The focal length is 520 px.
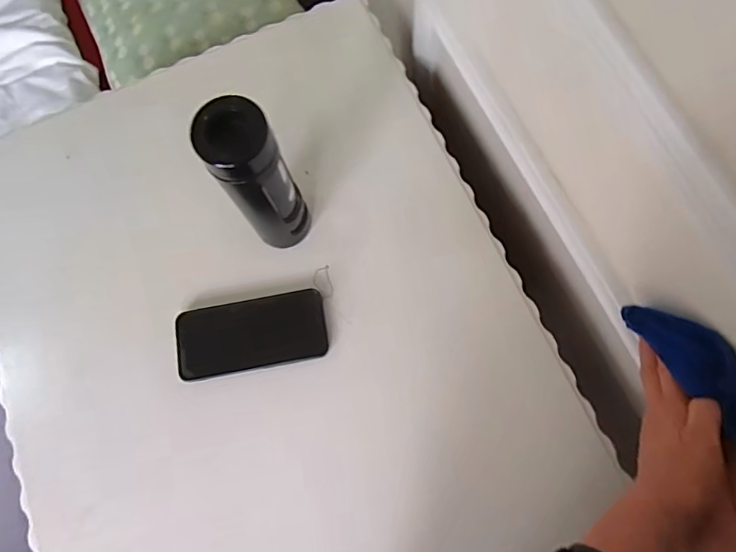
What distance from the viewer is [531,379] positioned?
58.3cm

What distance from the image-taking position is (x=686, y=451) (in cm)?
37.2

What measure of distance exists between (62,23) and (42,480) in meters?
0.89

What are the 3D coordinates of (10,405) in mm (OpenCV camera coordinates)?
(-396, 144, 592)

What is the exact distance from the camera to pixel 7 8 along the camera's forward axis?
1.04 m

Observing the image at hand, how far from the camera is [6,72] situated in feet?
3.31

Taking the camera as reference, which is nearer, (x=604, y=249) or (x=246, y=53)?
(x=604, y=249)

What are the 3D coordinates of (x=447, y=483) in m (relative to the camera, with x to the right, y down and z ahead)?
(0.089, 0.232, 0.588)

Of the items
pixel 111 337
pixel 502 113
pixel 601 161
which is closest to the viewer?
pixel 601 161

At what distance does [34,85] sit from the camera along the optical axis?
3.247 feet

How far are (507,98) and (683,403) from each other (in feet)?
1.13

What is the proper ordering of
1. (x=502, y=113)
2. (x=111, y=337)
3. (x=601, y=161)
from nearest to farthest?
(x=601, y=161), (x=502, y=113), (x=111, y=337)

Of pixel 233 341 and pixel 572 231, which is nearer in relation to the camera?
pixel 572 231

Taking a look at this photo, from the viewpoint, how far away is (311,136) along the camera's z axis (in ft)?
2.20

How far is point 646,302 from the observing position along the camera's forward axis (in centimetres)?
48.0

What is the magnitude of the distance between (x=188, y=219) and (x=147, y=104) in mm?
161

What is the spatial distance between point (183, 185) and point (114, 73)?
460mm

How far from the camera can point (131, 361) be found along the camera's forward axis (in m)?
0.60

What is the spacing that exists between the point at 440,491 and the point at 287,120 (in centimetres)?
48.4

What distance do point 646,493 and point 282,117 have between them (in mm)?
560

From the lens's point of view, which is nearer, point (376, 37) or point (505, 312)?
point (505, 312)

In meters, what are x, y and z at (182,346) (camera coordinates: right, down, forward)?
(-0.207, 0.078, 0.593)

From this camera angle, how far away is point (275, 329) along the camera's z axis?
0.60m
